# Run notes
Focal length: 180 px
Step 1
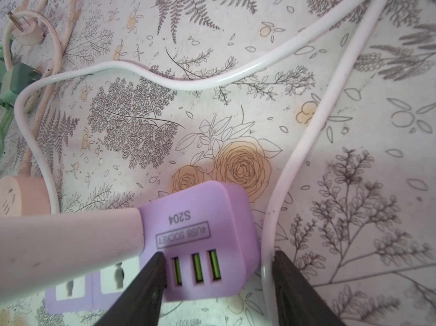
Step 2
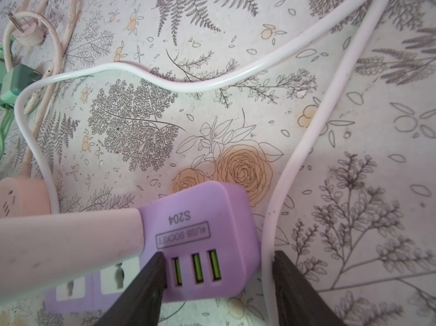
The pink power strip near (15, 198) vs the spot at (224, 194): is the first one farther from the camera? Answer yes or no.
Yes.

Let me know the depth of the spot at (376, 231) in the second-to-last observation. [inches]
3.4 inches.

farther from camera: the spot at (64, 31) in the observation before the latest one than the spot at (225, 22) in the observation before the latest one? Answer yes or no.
Yes.

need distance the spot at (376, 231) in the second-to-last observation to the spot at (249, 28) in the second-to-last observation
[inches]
5.5 inches.

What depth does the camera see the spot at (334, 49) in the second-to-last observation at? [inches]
4.1 inches.

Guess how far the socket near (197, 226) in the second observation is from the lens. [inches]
3.6 inches.

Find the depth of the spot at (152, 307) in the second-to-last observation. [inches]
3.1 inches.

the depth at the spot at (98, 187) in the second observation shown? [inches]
7.0 inches.

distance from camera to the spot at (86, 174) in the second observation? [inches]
7.5 inches.

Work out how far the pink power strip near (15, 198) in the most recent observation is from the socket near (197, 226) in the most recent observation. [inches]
8.5 inches.

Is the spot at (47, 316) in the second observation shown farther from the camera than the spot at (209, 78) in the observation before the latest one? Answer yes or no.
Yes.

